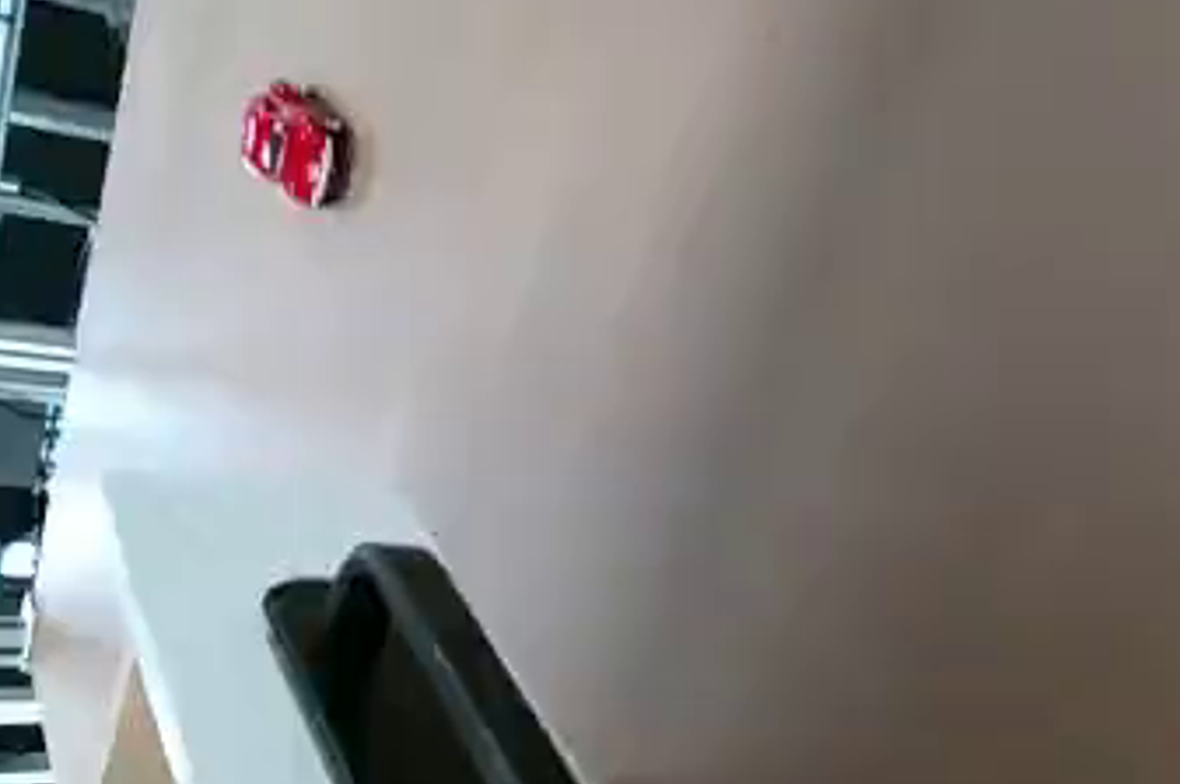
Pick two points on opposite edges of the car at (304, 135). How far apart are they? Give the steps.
True size ≈ 5.0 cm
Opposite edges: (272, 181), (325, 107)
Size in pixels = √((325 - 272)² + (181 - 107)²) = 91 px
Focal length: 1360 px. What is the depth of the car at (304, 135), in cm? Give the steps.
Distance = focal length × true size / size in pixels = 1360 × 5.0 / 91 = 74.7 cm
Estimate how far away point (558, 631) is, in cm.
52.6
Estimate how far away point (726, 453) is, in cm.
44.5
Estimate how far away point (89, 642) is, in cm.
116.6
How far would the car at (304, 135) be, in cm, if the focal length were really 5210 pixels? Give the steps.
Distance = focal length × true size / size in pixels = 5210 × 5.0 / 91 = 286.3 cm
